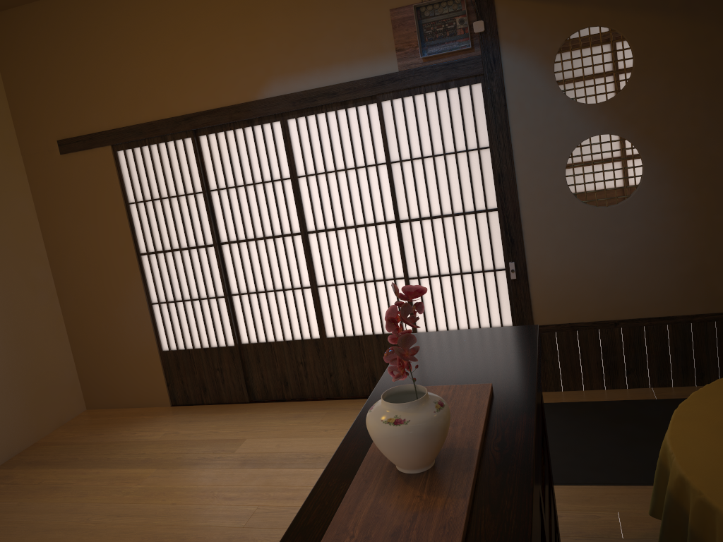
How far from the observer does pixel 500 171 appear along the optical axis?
375 cm

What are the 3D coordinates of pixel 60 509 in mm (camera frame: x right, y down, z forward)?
(-1685, 1439, 3503)

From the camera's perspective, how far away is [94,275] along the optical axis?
187 inches

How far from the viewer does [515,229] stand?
3798 millimetres

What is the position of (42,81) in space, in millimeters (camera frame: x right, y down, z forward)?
(-2296, -1235, 4507)

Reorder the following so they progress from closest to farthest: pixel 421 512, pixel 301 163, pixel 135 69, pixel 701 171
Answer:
pixel 421 512 < pixel 701 171 < pixel 135 69 < pixel 301 163

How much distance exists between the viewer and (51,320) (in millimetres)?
4797

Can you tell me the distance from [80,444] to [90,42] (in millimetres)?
2794

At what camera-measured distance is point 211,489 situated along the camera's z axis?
345cm

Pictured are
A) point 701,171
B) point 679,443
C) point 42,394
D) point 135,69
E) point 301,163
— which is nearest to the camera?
point 679,443

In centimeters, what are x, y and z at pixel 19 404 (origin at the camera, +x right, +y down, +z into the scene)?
(-243, 107, 444)

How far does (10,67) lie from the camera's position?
456 cm

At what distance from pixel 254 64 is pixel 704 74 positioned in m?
2.63

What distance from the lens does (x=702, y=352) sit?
3647mm

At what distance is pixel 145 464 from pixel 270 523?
123 cm

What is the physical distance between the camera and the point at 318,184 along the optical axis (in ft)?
13.6

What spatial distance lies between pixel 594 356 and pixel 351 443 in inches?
105

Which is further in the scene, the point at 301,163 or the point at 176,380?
the point at 301,163

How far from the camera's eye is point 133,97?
171 inches

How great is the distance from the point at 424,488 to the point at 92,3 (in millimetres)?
4177

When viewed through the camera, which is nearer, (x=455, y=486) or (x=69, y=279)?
(x=455, y=486)

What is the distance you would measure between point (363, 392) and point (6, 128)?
3.23m

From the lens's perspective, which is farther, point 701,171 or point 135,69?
point 135,69
